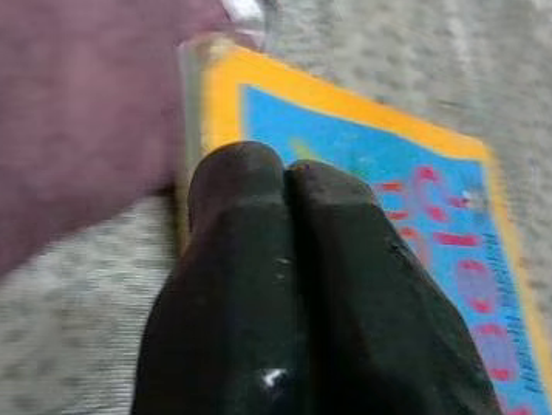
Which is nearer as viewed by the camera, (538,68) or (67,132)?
(67,132)

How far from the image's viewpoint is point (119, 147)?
142mm

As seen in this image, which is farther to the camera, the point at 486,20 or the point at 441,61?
the point at 486,20

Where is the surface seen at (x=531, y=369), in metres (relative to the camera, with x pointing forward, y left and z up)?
(0.268, -0.103, -0.065)

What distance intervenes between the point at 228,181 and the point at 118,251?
8.4 centimetres

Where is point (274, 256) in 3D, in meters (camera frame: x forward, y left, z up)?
(0.068, 0.000, -0.005)

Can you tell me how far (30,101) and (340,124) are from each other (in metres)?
0.129

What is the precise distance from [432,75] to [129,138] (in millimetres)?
224

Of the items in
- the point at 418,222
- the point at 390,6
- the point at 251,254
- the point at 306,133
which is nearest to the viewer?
the point at 251,254

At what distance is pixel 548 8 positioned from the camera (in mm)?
528

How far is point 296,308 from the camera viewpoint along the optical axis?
64 millimetres

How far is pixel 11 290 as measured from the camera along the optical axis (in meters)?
0.139

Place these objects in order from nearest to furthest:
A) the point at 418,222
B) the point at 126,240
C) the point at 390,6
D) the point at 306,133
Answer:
the point at 126,240 → the point at 306,133 → the point at 418,222 → the point at 390,6

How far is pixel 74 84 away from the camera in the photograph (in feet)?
0.406

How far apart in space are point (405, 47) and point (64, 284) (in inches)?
9.09

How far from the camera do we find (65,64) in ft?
0.395

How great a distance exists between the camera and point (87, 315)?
14.9 cm

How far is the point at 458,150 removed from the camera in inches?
11.40

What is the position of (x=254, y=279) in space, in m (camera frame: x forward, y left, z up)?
(0.064, 0.002, -0.007)

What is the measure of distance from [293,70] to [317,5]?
0.271 feet

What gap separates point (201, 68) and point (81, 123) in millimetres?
54

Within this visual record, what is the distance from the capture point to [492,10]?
43.1 centimetres

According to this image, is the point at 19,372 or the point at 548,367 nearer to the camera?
the point at 19,372
